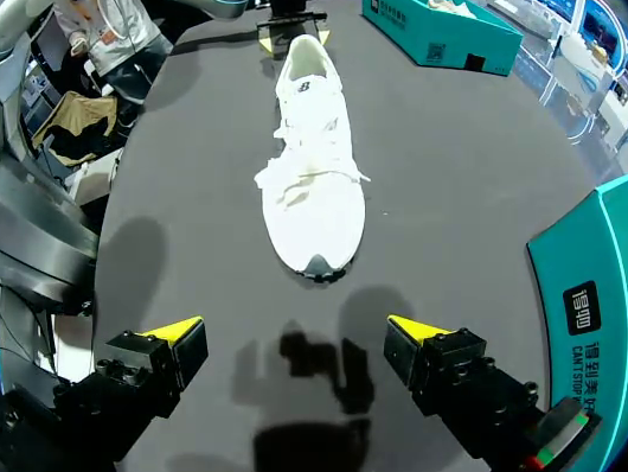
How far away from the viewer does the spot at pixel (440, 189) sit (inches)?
approximately 11.3 in
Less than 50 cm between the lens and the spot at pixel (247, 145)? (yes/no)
yes
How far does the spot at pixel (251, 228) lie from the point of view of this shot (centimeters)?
approximately 28.3 cm
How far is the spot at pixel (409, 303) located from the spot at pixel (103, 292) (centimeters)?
approximately 39.8 cm
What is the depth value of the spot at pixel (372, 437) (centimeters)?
approximately 18.6 cm
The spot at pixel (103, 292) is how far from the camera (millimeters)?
approximately 260 mm
